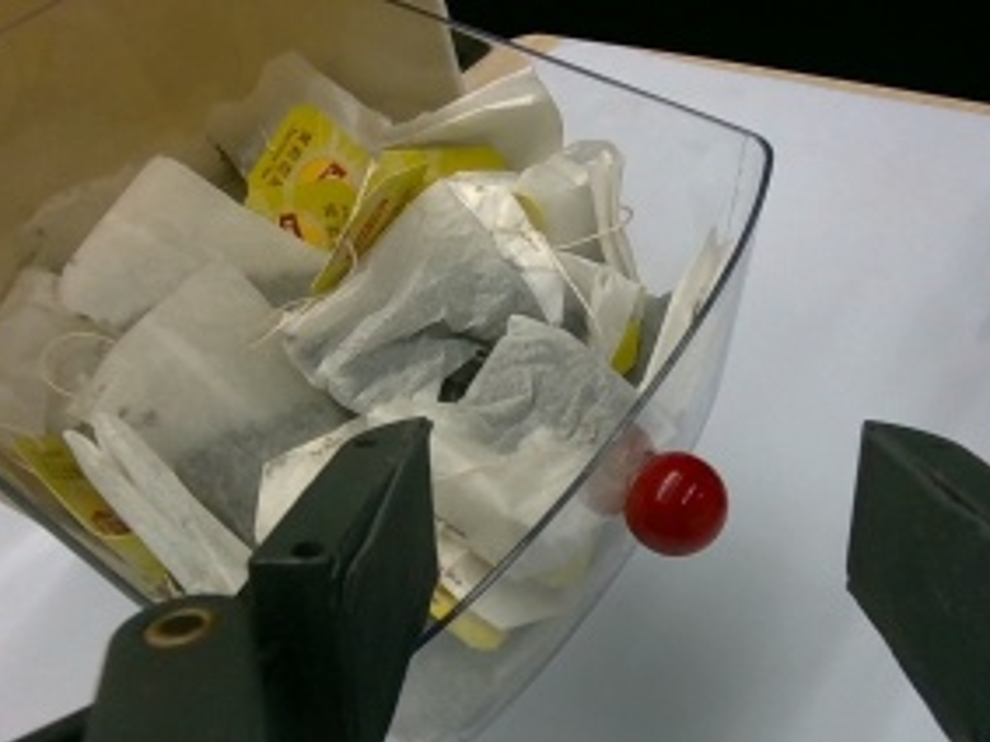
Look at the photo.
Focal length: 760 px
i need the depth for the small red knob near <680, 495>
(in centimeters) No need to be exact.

approximately 12 cm

